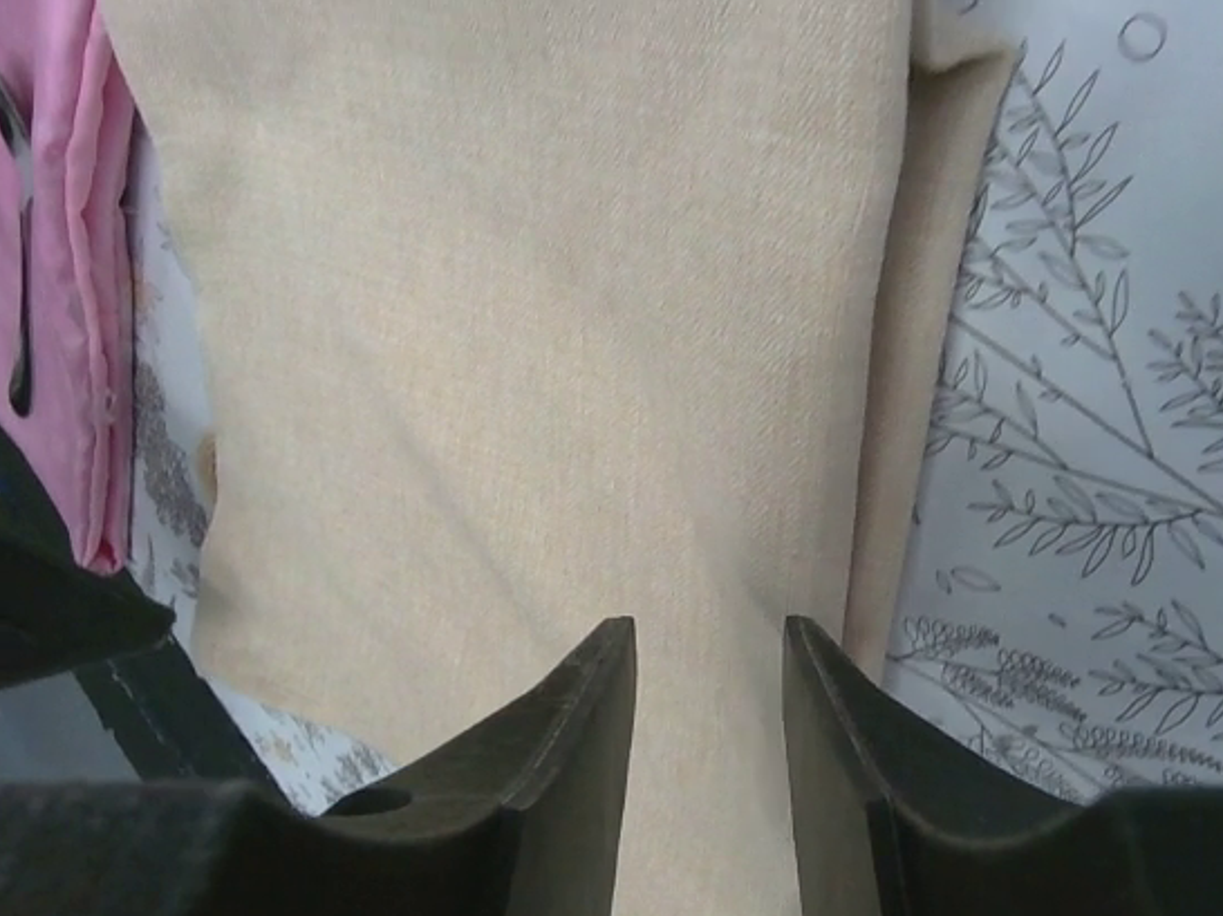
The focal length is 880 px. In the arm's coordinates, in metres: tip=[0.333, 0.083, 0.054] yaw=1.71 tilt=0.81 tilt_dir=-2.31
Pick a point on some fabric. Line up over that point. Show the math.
Fabric: pixel (59, 72)
Spot straight below the gripper: (791, 589)
Error right in the image ≈ -0.248 m
Error up in the image ≈ 0.119 m
Image right, in the arm's axes = (cos(yaw), sin(yaw)) = (cos(1.71), sin(1.71)) = (-0.139, 0.990)
Image up, in the arm's axes = (-sin(yaw), cos(yaw)) = (-0.990, -0.139)
Move = error right * image right + error up * image up = -0.248 * (-0.139, 0.990) + 0.119 * (-0.990, -0.139) = (-0.083, -0.262) m
New position = tip + move = (0.333, 0.083) + (-0.083, -0.262) = (0.250, -0.179) m
Length of the move = sqrt((-0.083)^2 + (-0.262)^2) = 0.275 m
Lined up already (within 0.02 m)? 0.275 >= 0.02, so no
